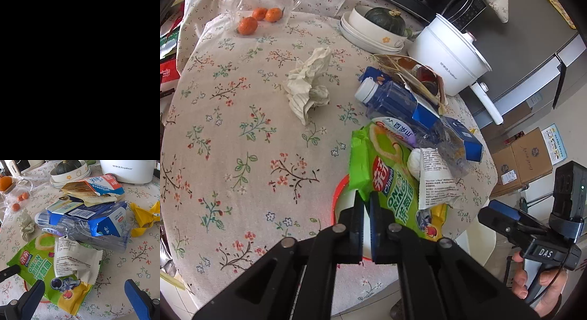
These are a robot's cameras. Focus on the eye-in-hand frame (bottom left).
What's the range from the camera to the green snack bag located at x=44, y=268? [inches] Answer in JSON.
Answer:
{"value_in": 7.4}
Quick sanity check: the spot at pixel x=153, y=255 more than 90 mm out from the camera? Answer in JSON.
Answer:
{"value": true}
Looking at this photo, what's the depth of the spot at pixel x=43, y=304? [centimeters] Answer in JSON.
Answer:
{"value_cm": 18.9}
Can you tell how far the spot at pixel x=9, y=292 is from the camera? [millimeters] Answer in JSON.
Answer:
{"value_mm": 226}
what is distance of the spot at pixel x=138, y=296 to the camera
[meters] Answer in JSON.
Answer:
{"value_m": 0.068}
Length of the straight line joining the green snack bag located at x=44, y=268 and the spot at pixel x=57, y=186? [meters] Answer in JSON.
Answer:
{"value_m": 0.321}
